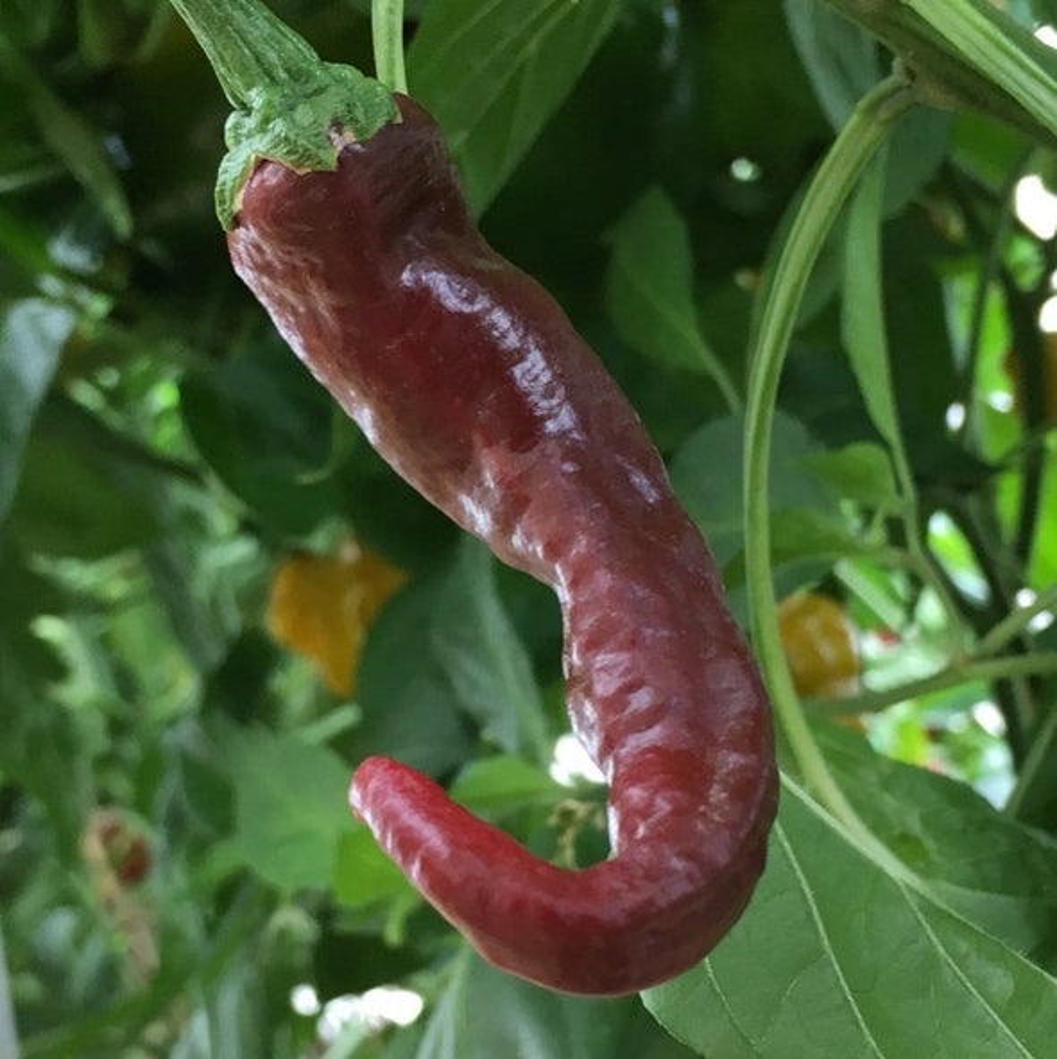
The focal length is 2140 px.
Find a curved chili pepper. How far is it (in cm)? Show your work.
Pixel: (543, 518)
Opposite edges: (350, 138), (687, 963)
Apparent size = √((687 − 350)² + (963 − 138)²) = 891 px
True size ≈ 11.0 cm
Depth = focal length × true size ÷ apparent size = 2140 × 11.0 ÷ 891 = 26.4 cm
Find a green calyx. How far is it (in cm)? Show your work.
Pixel: (300, 128)
Opposite edges: (217, 174), (380, 85)
Apparent size = √((380 − 217)² + (174 − 85)²) = 186 px
True size ≈ 2.3 cm
Depth = focal length × true size ÷ apparent size = 2140 × 2.3 ÷ 186 = 26.5 cm
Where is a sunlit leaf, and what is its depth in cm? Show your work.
Pixel: (660, 289)
Opposite edges: (633, 203), (731, 405)
Apparent size = √((731 − 633)² + (405 − 203)²) = 225 px
True size ≈ 4.6 cm
Depth = focal length × true size ÷ apparent size = 2140 × 4.6 ÷ 225 = 43.8 cm
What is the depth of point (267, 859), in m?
0.49
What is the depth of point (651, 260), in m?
0.44
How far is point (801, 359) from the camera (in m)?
0.48
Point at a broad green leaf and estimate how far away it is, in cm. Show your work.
Pixel: (488, 656)
Opposite edges: (459, 549), (525, 755)
Apparent size = √((525 − 459)² + (755 − 549)²) = 216 px
True size ≈ 4.7 cm
Depth = focal length × true size ÷ apparent size = 2140 × 4.7 ÷ 216 = 46.6 cm
